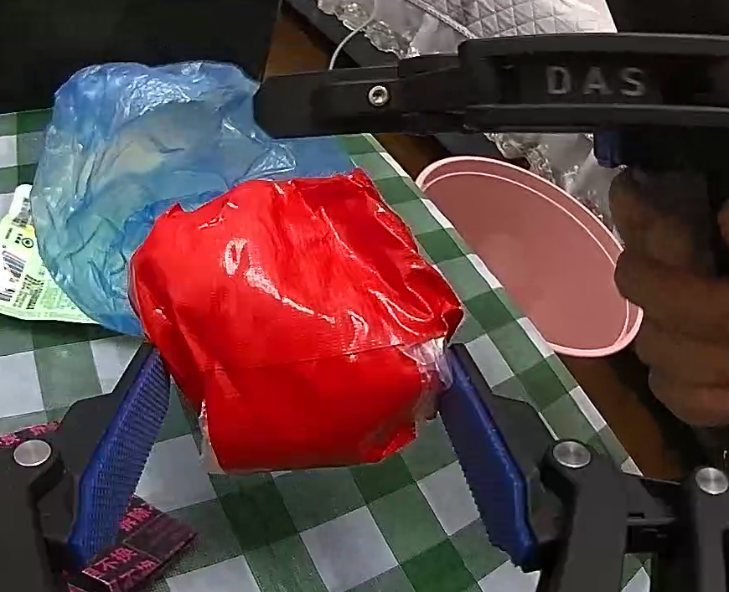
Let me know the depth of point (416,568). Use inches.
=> 7.8 inches.
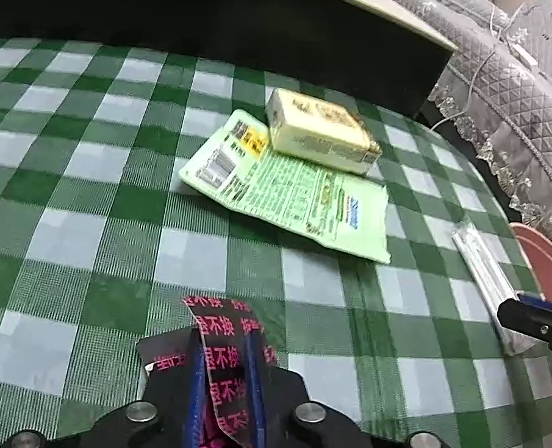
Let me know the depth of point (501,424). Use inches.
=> 6.3 inches.
